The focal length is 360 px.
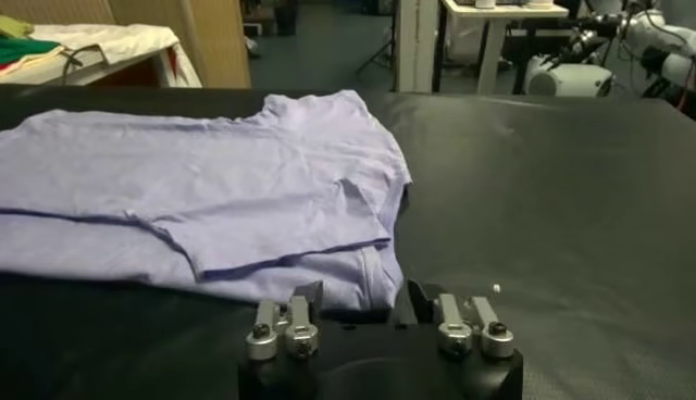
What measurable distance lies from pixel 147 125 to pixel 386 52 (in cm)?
340.6

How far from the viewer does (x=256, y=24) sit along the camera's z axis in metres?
4.404

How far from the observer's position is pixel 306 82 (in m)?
3.085

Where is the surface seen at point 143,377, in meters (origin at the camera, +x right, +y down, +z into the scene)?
(-0.126, 0.104, 0.215)

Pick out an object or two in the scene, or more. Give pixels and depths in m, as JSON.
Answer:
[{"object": "shirt", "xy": [219, 185], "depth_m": 0.381}]

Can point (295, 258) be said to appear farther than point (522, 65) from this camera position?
No

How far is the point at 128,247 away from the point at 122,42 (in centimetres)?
95.0

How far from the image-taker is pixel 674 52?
4.072ft

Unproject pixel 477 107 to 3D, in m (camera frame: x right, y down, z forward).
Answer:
(0.189, -0.146, 0.528)

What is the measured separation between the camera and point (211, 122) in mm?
505

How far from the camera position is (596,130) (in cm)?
45.6

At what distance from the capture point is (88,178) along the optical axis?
0.398 meters

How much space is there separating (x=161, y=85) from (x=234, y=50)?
142.9 centimetres

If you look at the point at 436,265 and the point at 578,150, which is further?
the point at 578,150

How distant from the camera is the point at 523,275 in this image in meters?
0.270

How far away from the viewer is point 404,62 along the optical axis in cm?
121.1

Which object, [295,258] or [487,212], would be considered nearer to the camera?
[295,258]

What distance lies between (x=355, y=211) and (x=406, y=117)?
231 mm
